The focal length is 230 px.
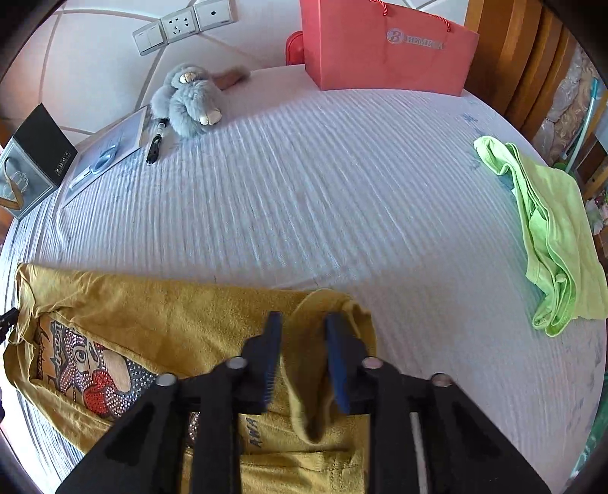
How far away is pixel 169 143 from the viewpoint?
0.802 feet

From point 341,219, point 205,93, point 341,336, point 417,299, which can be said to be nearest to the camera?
point 341,336

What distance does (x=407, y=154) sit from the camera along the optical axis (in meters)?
0.21

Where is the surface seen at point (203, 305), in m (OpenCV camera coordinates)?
(-0.067, 0.033, 0.147)

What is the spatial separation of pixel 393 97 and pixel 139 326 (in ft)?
1.33

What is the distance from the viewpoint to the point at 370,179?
7.81 inches

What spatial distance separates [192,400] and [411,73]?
43.1 centimetres

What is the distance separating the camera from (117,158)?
0.24 meters

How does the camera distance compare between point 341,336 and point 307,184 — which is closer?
point 341,336

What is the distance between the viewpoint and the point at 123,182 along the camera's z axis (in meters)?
0.23

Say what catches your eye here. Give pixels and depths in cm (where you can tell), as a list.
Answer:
- bed (322, 197): 19.3 cm
- green garment (551, 235)

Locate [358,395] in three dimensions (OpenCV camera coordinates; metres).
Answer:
(0.018, 0.045, 0.066)

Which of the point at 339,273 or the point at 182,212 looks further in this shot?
the point at 182,212

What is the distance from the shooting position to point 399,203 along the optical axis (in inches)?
7.37

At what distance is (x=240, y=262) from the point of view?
17.3cm

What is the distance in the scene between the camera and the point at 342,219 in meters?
0.18

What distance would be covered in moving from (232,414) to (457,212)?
0.23m

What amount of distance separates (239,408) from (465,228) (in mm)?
218
